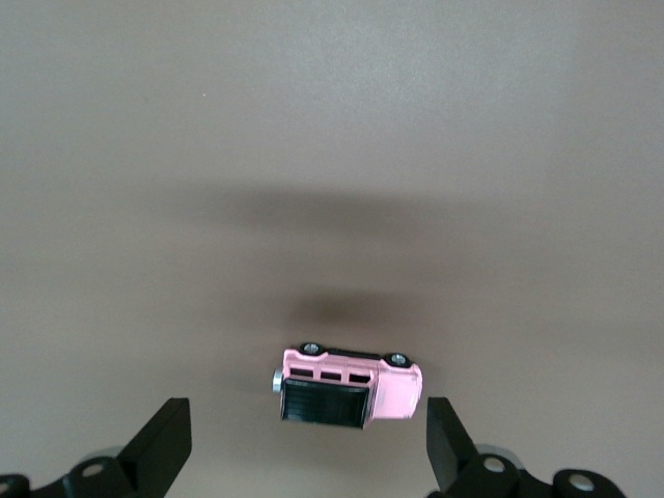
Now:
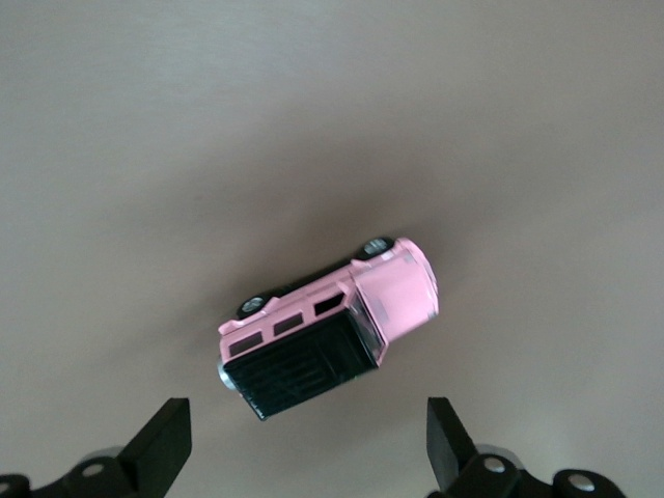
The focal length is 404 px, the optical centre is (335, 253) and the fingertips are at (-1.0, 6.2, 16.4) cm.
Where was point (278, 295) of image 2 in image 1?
[329, 352]
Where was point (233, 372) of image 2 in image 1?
[286, 384]
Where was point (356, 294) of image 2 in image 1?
[375, 382]
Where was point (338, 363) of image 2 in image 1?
[345, 414]
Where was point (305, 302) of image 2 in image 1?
[345, 368]
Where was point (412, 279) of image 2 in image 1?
[408, 392]
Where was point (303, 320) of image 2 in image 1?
[340, 379]
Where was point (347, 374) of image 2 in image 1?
[345, 422]
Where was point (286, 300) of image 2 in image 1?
[333, 359]
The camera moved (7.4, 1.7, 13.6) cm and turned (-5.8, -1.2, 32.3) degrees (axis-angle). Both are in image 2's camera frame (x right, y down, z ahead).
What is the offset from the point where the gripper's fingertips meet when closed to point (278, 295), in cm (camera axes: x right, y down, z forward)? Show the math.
Match in image 1: (329, 352)
Lens distortion: small
With the camera's turn undone = (329, 352) rotated by (5.8, 1.2, -32.3) degrees = (379, 298)
Shift in x = 379 - 278 = 101 px
Pixels from centre = 379 - 335 = 44 px
Depth = (focal length × move right - pixels from centre × move ahead) / shift = (404 × 7.4 - 44 × 13.6) / 101 = (2989.6 - 598.4) / 101 = 2391.2 / 101 = 23.7 cm
Right of the camera = (x - centre x) × depth / focal length = (278 - 335) × 23.7 / 404 = -3.3 cm
Down from the camera = (y - centre y) × depth / focal length = (295 - 253) × 23.7 / 404 = 2.5 cm
From the fingertips = (right, down, depth) - fingertips = (-3.3, 2.5, 23.7) - (-1.0, 6.2, 16.4) = (-2.3, -3.7, 7.3) cm
Between the fingers? no
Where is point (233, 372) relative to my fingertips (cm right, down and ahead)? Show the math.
Match in image 1: (286, 384)
Lens distortion: small
With the camera's turn undone = (286, 384) rotated by (5.8, 1.2, -32.3) degrees = (360, 345)
Shift in x = 360 - 233 = 127 px
Pixels from centre = 360 - 335 = 25 px
Depth = (focal length × move right - pixels from centre × move ahead) / shift = (404 × 7.4 - 25 × 13.6) / 127 = (2989.6 - 340) / 127 = 2649.6 / 127 = 20.9 cm
Right of the camera = (x - centre x) × depth / focal length = (233 - 335) × 20.9 / 404 = -5.3 cm
Down from the camera = (y - centre y) × depth / focal length = (372 - 253) × 20.9 / 404 = 6.2 cm
From the fingertips = (right, down, depth) - fingertips = (-5.3, 6.2, 20.9) - (-1.0, 6.2, 16.4) = (-4.3, 0.0, 4.5) cm
Between the fingers? no
